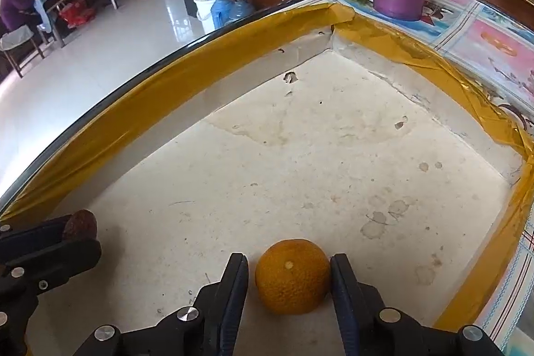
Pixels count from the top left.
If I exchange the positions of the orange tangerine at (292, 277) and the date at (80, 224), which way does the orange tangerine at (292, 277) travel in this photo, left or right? left
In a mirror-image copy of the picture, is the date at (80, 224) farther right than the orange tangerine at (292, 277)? yes
